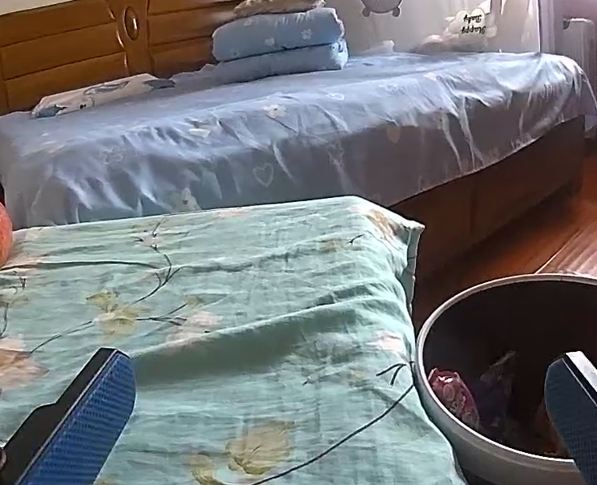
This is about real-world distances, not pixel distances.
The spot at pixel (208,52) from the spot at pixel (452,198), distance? about 2134 mm
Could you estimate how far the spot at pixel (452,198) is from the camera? about 1142 mm
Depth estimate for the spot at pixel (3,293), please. about 433 mm
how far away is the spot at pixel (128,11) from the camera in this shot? about 2442 mm
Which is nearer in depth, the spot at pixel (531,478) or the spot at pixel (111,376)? the spot at pixel (111,376)
